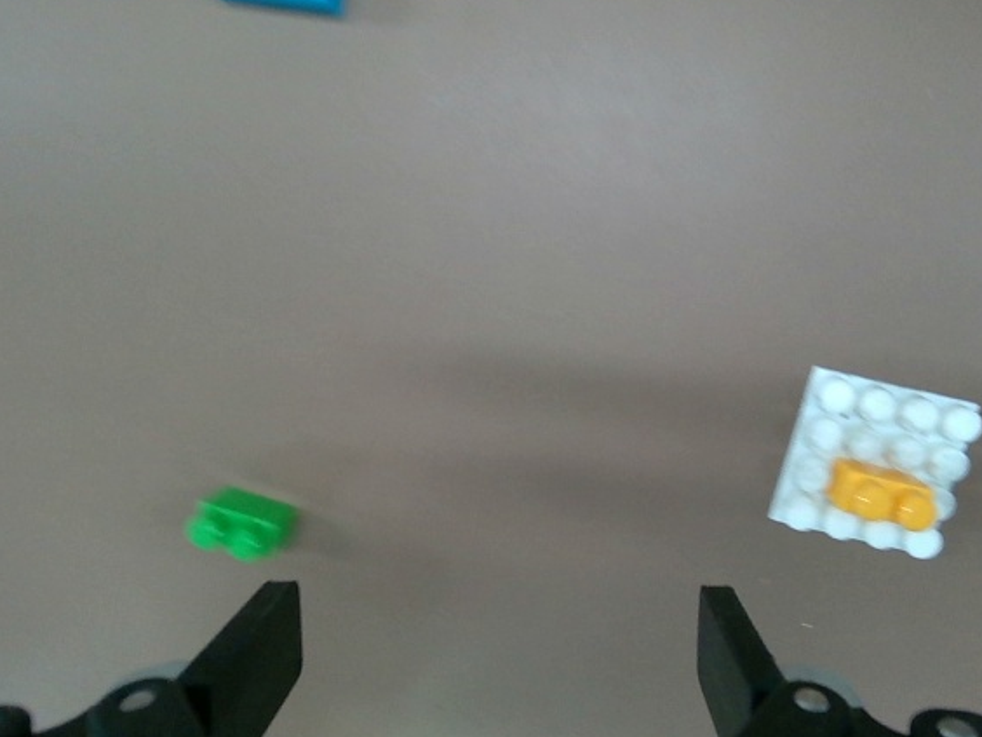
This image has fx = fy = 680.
Edge to edge, how wide is the yellow block (centimeters)? Leave out the unit. 4.0
From this photo, how wide is the green brick (centimeters)? Leave out the unit. 7.5
What's the range from the camera to the green brick (centimeters)? Leave out the unit. 53.1
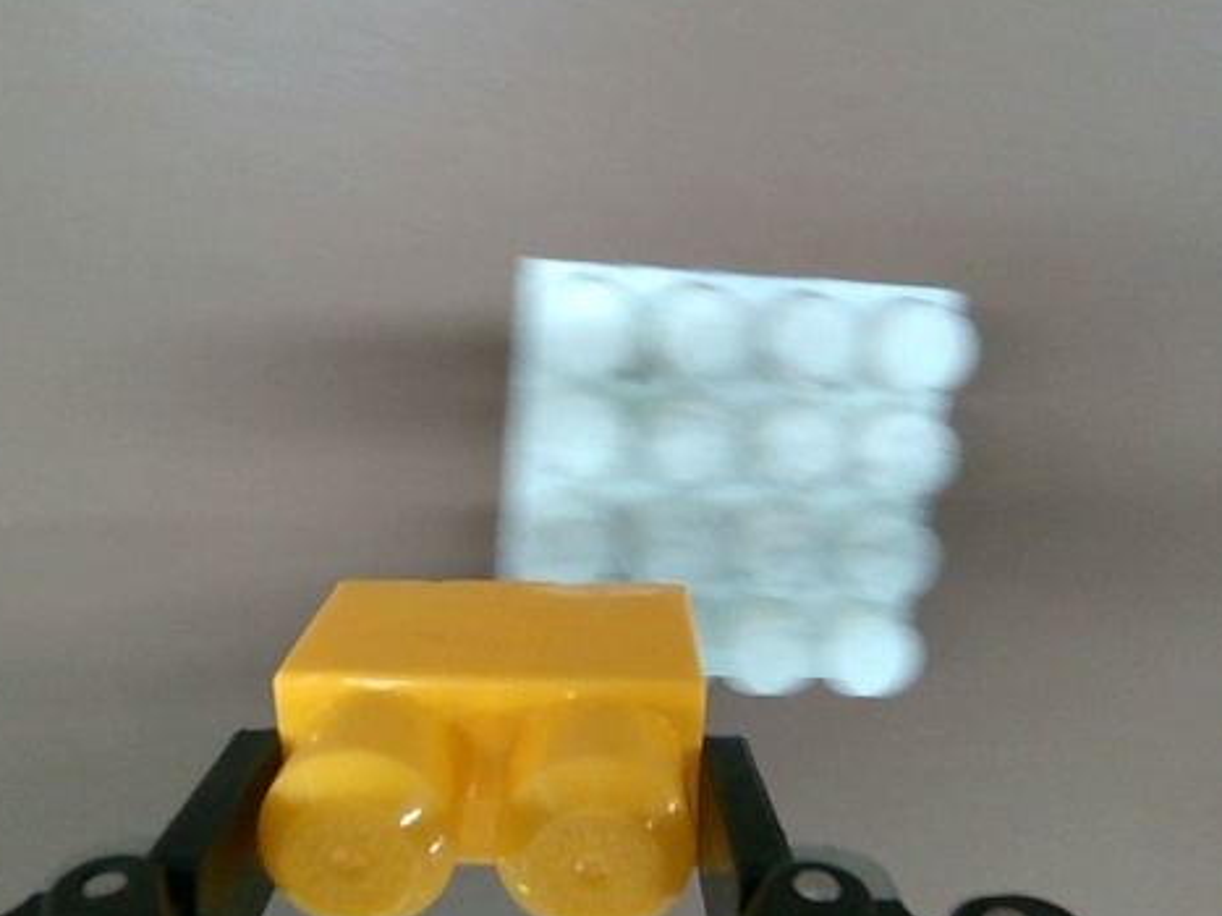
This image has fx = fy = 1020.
What's the range from the camera to the yellow block (centimeters)? Leave out the unit. 14.6
